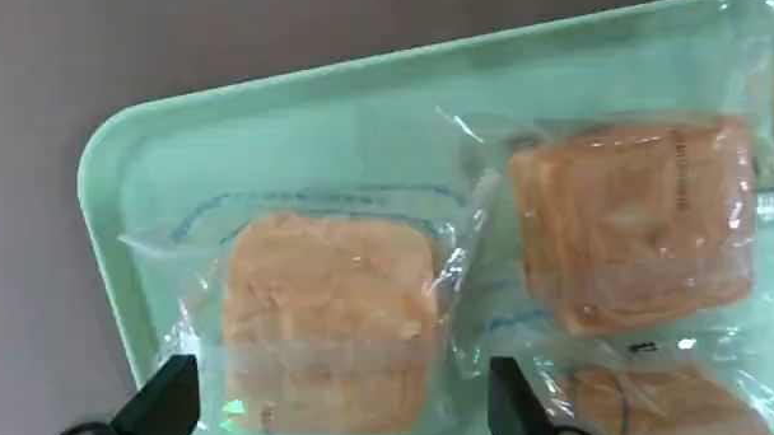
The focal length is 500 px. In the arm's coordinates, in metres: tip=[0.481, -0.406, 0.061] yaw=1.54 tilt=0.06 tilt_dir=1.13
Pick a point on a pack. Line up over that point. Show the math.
Pack: at (326, 324)
Spot straight below the gripper: (347, 340)
Offset right in the picture ≈ -0.006 m
Offset up in the picture ≈ 0.006 m
Picture right, in the arm's axes = (cos(yaw), sin(yaw)) = (cos(1.54), sin(1.54)) = (0.031, 1.000)
Picture up, in the arm's axes = (-sin(yaw), cos(yaw)) = (-1.000, 0.031)
Move = offset right × picture right + offset up × picture up = -0.006 × (0.031, 1.000) + 0.006 × (-1.000, 0.031) = (-0.006, -0.006) m
Target = tip + move = (0.481, -0.406) + (-0.006, -0.006) = (0.475, -0.412) m
Distance to move = √((-0.006)² + (-0.006)²) = 0.008 m
Lined up to begin with (within 0.02 m)? 0.008 < 0.02, so yes
